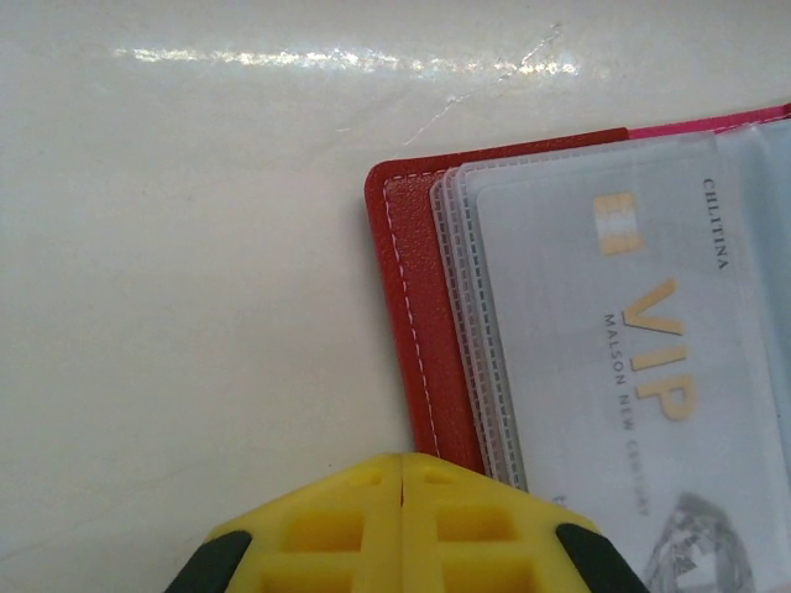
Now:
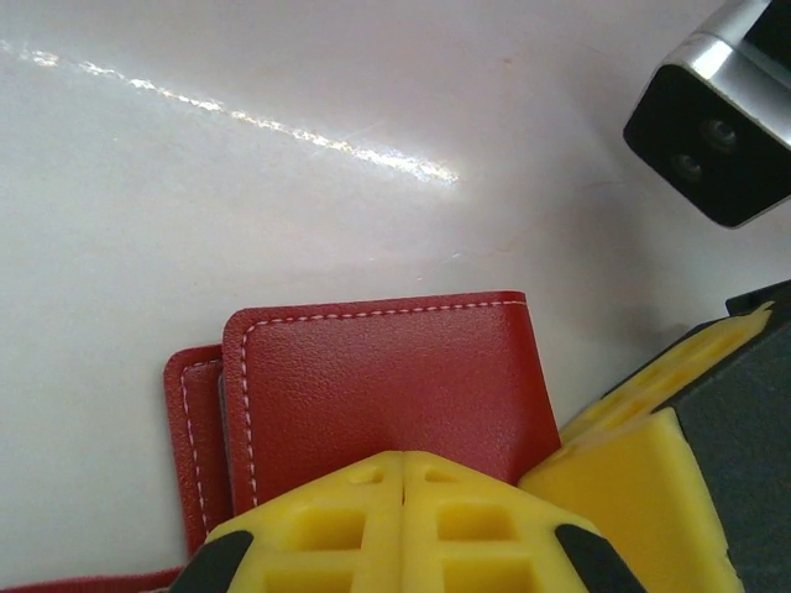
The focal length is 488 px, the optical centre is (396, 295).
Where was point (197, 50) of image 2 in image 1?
out of view
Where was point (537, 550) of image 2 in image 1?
on the gripper
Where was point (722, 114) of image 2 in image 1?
moved
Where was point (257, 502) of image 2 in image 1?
moved
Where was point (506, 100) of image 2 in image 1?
out of view
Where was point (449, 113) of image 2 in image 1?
out of view
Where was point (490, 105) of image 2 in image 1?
out of view
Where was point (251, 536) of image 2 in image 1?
on the gripper
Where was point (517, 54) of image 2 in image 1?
out of view
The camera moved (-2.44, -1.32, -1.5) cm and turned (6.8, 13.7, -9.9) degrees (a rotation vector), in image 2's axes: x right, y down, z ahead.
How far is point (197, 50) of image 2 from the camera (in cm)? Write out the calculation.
Same point in image 1: out of view, so can't triangulate
Depth by eye ≈ 9.9 cm
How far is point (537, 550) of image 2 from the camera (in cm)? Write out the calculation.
Same point in image 1: it moves with the camera, so can't triangulate
Depth by eye ≈ 5.9 cm
